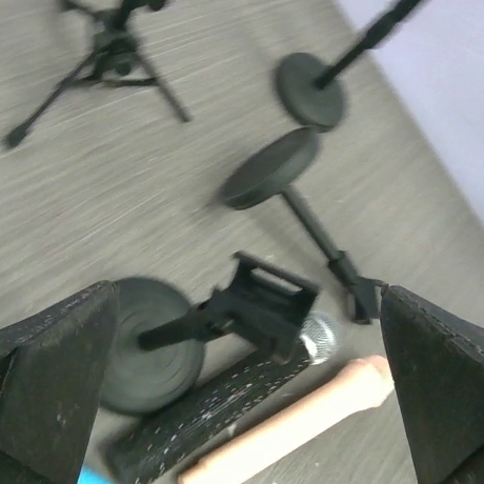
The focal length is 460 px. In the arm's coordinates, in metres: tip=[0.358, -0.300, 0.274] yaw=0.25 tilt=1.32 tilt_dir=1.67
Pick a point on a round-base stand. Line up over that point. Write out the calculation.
Round-base stand: pixel (146, 342)
Where the gripper would land: (90, 368)
Offset right in the image ≈ 0.034 m
Offset up in the image ≈ 0.019 m
Image right, in the arm's axes = (cos(yaw), sin(yaw)) = (cos(0.25), sin(0.25)) = (0.969, 0.247)
Image up, in the arm's axes = (-sin(yaw), cos(yaw)) = (-0.247, 0.969)
Move = offset right × image right + offset up × image up = 0.034 × (0.969, 0.247) + 0.019 × (-0.247, 0.969) = (0.028, 0.027) m
New position = tip + move = (0.358, -0.300) + (0.028, 0.027) = (0.386, -0.273) m
Length of the move = √(0.028² + 0.027²) = 0.039 m
Lined up before moving (within 0.02 m)? 0.039 ≥ 0.02, so no
